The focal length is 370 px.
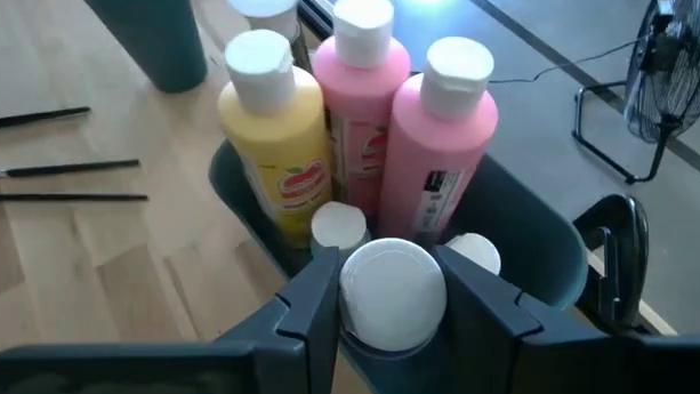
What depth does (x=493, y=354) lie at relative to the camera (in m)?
0.07

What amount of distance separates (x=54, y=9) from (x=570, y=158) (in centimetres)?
147.1

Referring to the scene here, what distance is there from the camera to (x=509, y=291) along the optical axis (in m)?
0.07

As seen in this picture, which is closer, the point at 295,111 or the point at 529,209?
the point at 295,111

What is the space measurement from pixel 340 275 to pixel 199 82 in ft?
1.10

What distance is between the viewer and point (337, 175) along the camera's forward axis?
0.24m

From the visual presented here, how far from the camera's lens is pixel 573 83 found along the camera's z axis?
59.81 inches

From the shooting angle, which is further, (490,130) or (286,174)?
(286,174)

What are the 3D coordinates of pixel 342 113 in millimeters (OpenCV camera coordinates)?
(-4, -43, 189)

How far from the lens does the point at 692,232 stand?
1.20 m

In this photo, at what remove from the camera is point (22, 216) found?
0.971ft

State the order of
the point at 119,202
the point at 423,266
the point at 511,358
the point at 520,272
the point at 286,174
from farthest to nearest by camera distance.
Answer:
the point at 119,202, the point at 520,272, the point at 286,174, the point at 423,266, the point at 511,358

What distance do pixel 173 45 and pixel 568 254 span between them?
13.22 inches

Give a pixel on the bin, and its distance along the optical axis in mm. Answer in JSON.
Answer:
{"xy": [531, 235], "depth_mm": 227}

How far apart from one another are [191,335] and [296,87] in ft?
0.62

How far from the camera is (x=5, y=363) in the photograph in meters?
0.03

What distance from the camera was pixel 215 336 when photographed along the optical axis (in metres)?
0.25

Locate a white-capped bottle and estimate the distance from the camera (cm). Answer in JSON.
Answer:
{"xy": [393, 290], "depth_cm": 8.9}

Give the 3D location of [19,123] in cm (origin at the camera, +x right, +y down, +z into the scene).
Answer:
(-30.3, -6.7, 34.1)
